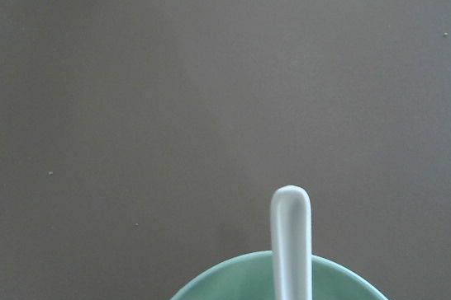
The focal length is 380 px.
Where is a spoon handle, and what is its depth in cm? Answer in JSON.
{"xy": [291, 220], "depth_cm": 24.7}
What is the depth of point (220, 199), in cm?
26.6
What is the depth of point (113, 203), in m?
0.281
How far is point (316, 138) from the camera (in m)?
0.274
